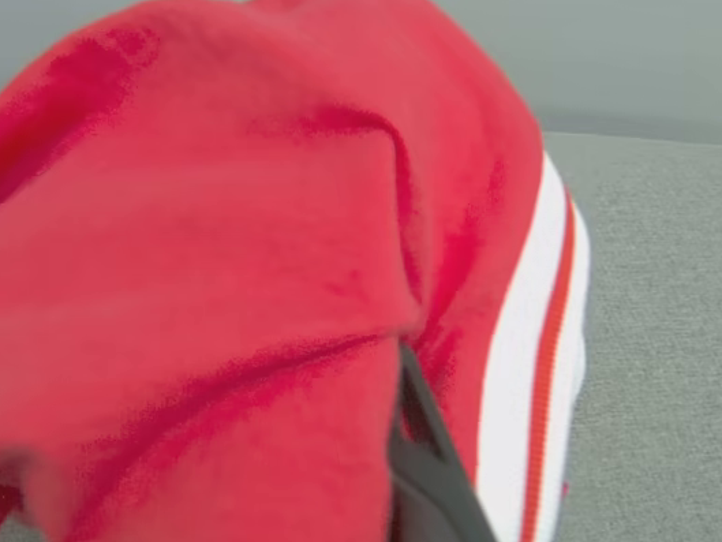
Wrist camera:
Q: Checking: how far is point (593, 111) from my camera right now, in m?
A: ~0.806 meters.
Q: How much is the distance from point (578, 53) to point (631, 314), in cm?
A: ~46.6 centimeters.
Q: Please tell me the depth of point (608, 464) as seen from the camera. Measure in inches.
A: ~11.5 inches.
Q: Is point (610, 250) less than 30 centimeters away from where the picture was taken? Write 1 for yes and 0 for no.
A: 0
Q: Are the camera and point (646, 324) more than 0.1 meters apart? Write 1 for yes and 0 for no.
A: 1
